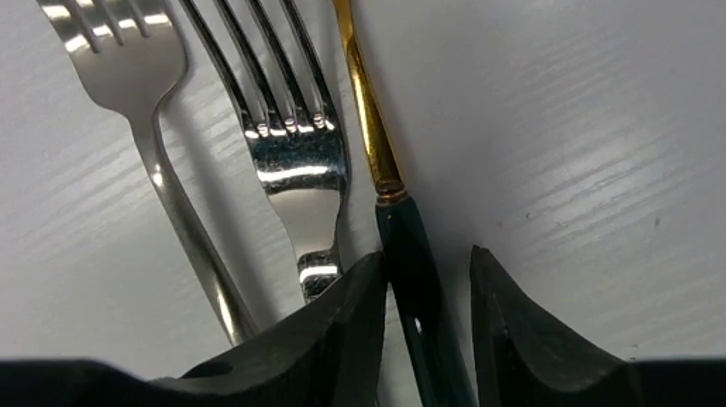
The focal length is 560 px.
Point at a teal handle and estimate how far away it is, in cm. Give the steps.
Location: (448, 403)
Edge pixels: (405, 336), (451, 324)
Span in the image = sqrt((451 - 405)**2 + (336 - 324)**2) = 48 px
Actual span ~ 1.3 cm
Distance = focal length * actual span / span in the image = 560 * 1.3 / 48 = 15.2 cm
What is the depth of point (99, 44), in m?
0.13
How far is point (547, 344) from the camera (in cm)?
8.3
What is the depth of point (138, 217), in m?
0.15
